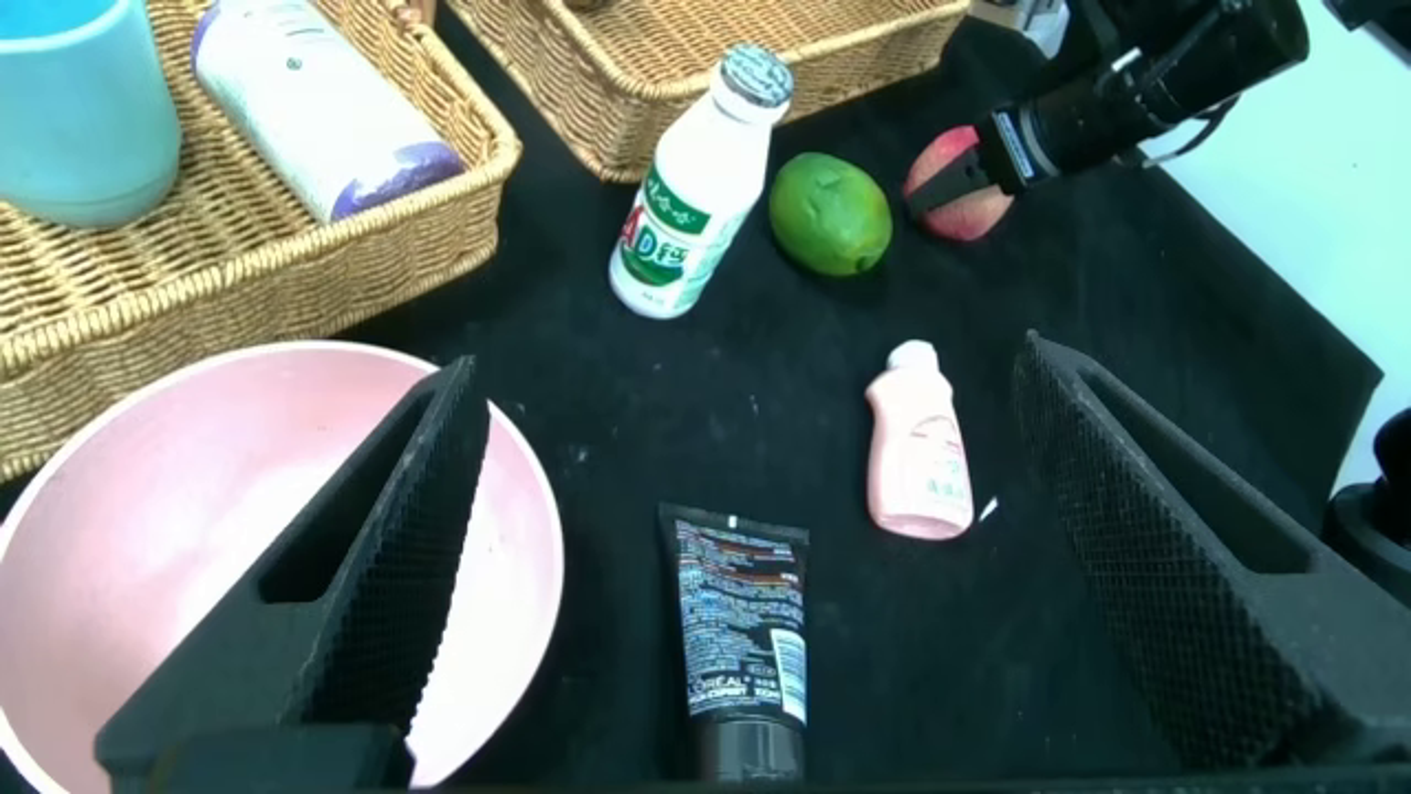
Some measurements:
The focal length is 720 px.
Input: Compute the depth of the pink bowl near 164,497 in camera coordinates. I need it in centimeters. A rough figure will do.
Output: 23 cm
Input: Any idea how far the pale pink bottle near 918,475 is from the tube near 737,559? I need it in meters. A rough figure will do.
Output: 0.11 m
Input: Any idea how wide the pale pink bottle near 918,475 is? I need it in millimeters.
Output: 46 mm
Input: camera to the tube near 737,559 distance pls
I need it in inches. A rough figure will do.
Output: 13 in
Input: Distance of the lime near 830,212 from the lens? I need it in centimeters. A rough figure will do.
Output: 40 cm
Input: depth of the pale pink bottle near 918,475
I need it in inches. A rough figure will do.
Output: 14 in
